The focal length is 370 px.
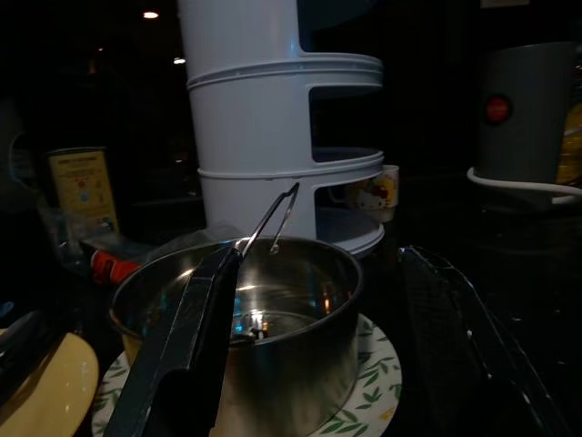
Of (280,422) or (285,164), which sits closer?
(280,422)

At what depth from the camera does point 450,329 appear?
0.254ft

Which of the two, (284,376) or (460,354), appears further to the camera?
(284,376)

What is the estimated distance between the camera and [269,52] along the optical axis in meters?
0.356

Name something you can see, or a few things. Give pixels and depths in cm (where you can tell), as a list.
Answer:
- thin wire handle (274,219)
- pot (291,319): 28.2 cm

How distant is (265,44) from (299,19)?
0.131 feet

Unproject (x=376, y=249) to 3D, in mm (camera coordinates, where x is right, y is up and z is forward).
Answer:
(97, -42, 445)

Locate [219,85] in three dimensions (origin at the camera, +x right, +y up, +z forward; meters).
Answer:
(-0.077, 0.132, 0.377)

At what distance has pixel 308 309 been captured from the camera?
0.280 m

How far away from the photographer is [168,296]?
0.273 meters

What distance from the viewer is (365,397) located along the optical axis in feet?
0.684

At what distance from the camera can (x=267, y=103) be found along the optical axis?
0.364m

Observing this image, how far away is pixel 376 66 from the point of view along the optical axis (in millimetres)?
415

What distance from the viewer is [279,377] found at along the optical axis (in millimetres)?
172

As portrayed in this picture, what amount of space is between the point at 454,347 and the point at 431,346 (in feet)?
0.036

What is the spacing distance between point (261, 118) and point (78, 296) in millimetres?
257

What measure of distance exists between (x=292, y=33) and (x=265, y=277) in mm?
230

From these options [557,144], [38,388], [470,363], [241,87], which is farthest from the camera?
[557,144]
